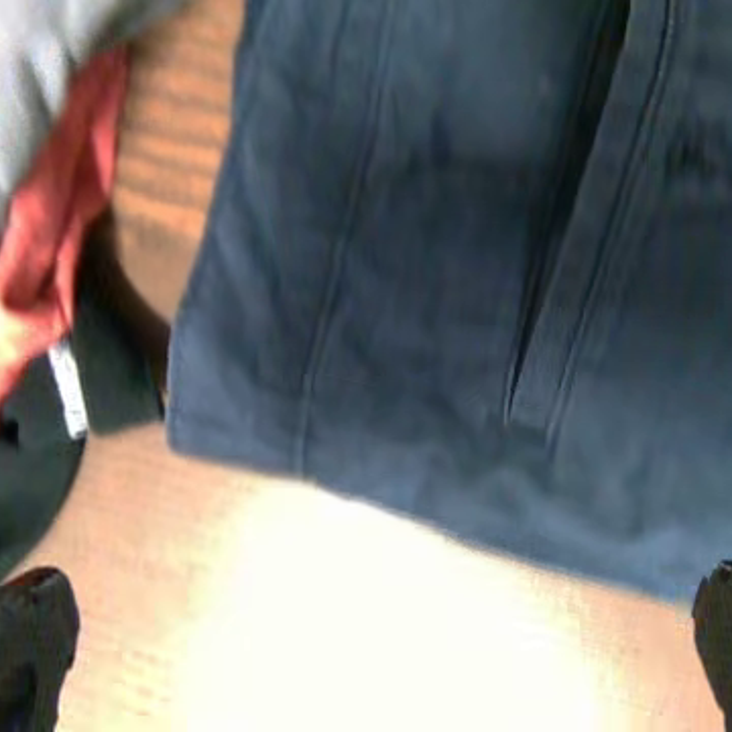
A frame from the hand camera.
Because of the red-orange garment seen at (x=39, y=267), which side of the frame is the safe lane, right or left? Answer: right
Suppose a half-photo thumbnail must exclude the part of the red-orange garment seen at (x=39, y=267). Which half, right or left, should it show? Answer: right
